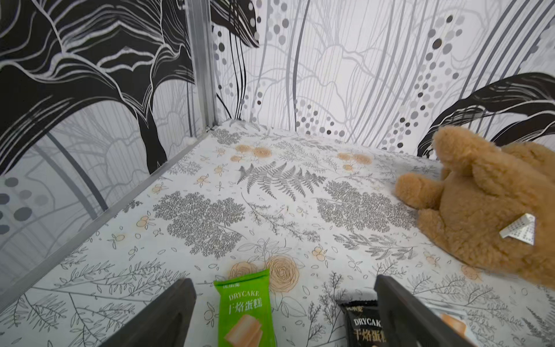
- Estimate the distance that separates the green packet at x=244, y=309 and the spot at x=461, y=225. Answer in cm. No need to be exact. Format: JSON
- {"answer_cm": 26}
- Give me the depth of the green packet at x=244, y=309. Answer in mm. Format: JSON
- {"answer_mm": 172}
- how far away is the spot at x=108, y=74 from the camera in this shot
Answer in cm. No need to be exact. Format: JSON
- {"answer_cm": 27}
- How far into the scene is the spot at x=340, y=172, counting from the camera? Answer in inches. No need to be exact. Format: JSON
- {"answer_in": 15}
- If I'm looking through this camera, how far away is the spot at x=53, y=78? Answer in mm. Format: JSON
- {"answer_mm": 212}
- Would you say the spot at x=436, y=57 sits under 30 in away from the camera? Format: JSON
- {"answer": true}
